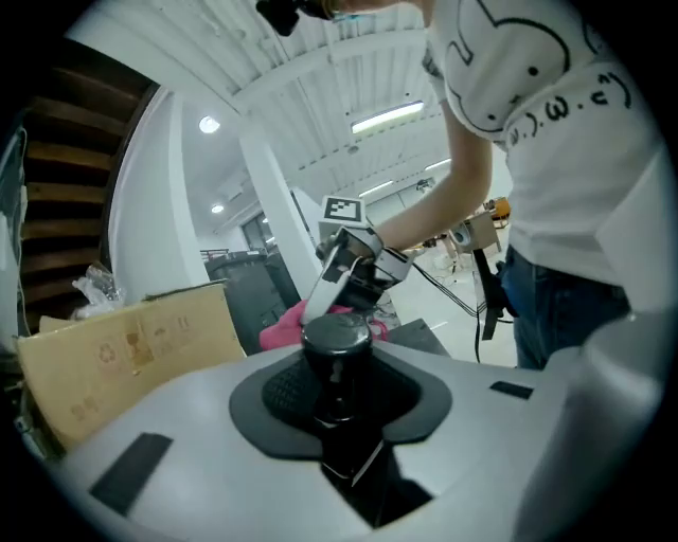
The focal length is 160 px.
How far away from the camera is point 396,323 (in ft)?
2.367

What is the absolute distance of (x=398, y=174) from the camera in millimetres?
4334

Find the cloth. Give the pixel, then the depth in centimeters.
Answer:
[281,326], 17.5 centimeters

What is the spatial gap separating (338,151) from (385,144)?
114.6 cm

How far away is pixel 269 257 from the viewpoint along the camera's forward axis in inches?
56.89

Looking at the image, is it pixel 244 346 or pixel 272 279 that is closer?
pixel 244 346

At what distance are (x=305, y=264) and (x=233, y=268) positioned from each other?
559 mm

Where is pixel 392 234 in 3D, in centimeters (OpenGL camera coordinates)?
(8.7, 4.9, -23.5)

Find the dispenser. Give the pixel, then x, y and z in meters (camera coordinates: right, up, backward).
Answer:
(337,344), at (0.001, -0.041, -0.079)

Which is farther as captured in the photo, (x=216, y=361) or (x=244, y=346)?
(x=244, y=346)

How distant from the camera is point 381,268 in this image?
203mm

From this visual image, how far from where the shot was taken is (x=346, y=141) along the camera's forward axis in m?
2.453

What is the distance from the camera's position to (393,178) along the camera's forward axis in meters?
4.307

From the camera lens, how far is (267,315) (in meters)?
0.967

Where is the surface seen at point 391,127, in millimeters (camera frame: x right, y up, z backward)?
(1043, 2627, -2351)

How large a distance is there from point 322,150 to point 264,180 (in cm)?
180.7

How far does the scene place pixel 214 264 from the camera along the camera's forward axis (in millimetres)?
783

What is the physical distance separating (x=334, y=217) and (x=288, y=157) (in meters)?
2.829
